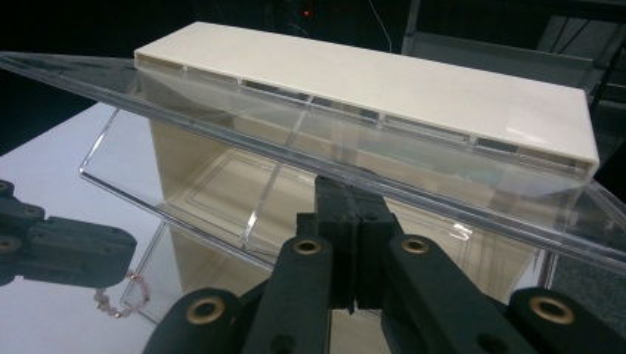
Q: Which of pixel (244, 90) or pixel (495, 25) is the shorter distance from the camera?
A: pixel (244, 90)
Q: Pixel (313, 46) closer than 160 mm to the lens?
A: no
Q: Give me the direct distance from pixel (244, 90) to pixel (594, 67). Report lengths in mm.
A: 1362 mm
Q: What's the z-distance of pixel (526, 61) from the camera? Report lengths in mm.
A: 1096 mm
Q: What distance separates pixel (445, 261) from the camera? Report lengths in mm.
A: 66 mm
